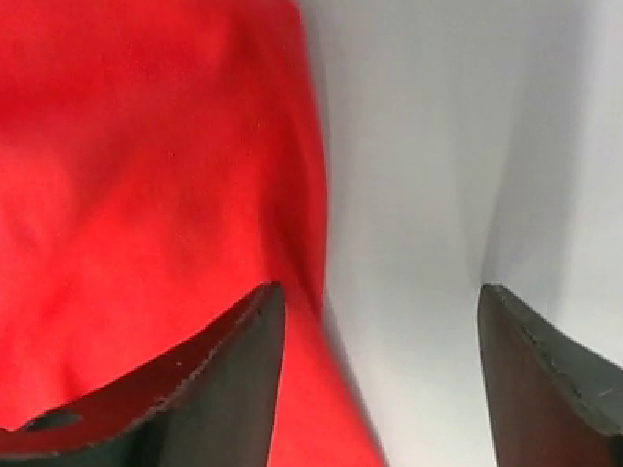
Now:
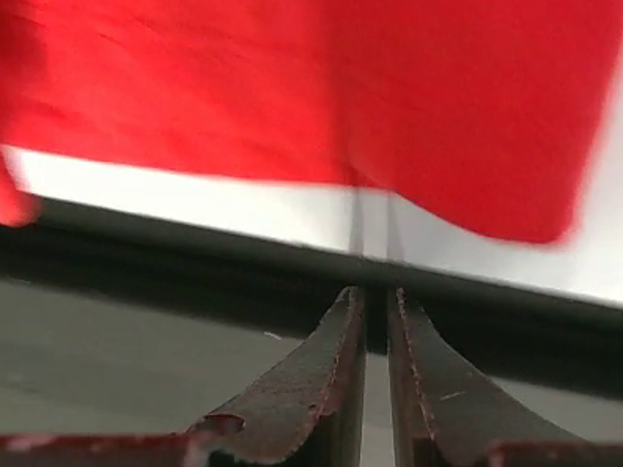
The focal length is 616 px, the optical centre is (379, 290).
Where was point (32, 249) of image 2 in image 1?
out of view
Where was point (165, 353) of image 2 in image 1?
out of view
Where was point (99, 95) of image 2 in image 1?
out of view
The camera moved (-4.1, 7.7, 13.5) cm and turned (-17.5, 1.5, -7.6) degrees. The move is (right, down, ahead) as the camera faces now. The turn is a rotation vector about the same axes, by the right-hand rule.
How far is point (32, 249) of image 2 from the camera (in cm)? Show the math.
Match in image 1: out of view, so can't triangulate
Estimated depth ≈ 17.4 cm
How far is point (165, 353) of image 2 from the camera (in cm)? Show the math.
Match in image 1: out of view, so can't triangulate
Estimated depth ≈ 17.5 cm
